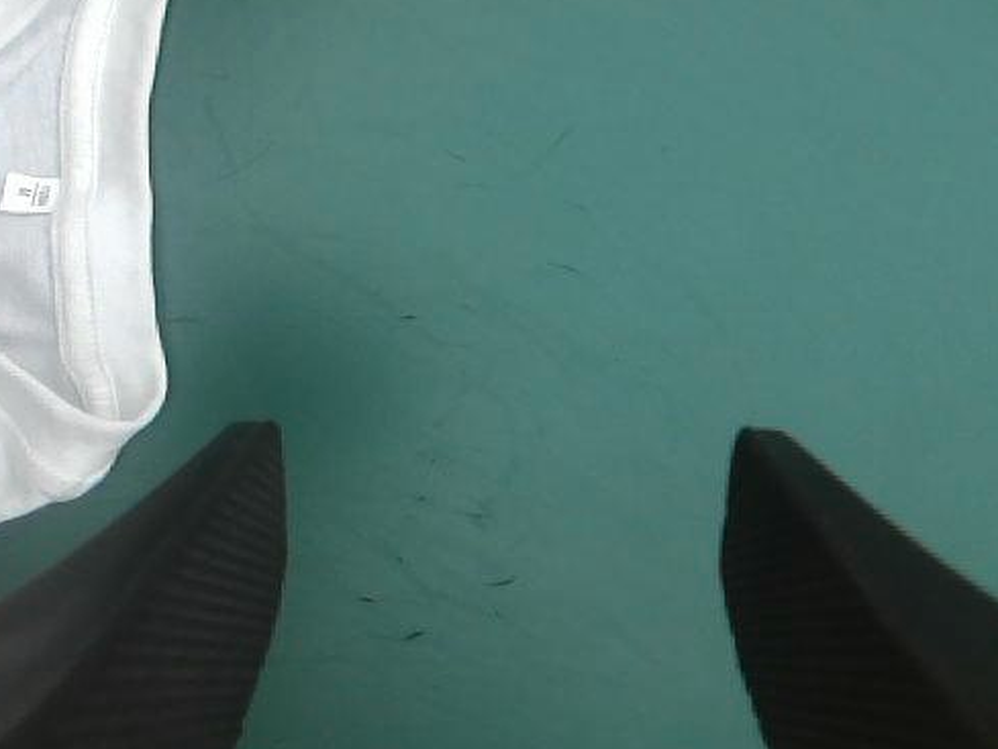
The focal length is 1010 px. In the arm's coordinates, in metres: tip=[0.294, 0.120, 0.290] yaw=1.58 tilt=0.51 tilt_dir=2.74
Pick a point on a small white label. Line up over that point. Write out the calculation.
Small white label: pixel (29, 196)
Spot straight below the gripper: (355, 397)
Error right in the image ≈ -0.097 m
Error up in the image ≈ 0.059 m
Image right, in the arm's axes = (cos(yaw), sin(yaw)) = (cos(1.58), sin(1.58)) = (-0.009, 1.000)
Image up, in the arm's axes = (-sin(yaw), cos(yaw)) = (-1.000, -0.009)
Move = error right * image right + error up * image up = -0.097 * (-0.009, 1.000) + 0.059 * (-1.000, -0.009) = (-0.058, -0.098) m
Target = tip + move = (0.294, 0.120) + (-0.058, -0.098) = (0.236, 0.022) m
Distance to move = sqrt((-0.058)^2 + (-0.098)^2) = 0.114 m
Lined up already (within 0.02 m)? 0.114 >= 0.02, so no
